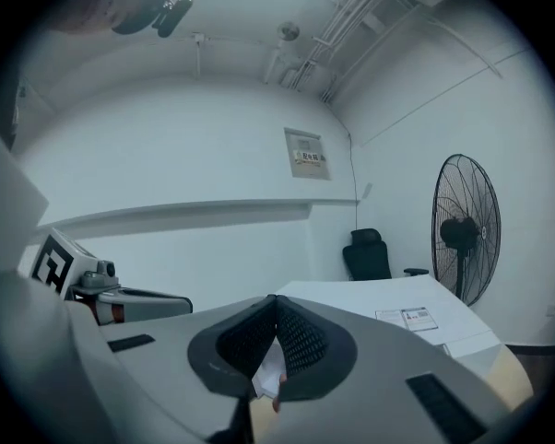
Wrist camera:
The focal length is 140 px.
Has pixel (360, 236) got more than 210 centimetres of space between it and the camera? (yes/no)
no
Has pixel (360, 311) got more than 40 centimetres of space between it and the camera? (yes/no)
no
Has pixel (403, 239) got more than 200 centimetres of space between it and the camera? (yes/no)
no
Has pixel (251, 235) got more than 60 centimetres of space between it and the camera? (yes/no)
yes
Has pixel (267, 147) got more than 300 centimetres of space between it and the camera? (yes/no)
no
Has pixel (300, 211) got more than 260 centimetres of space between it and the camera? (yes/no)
no
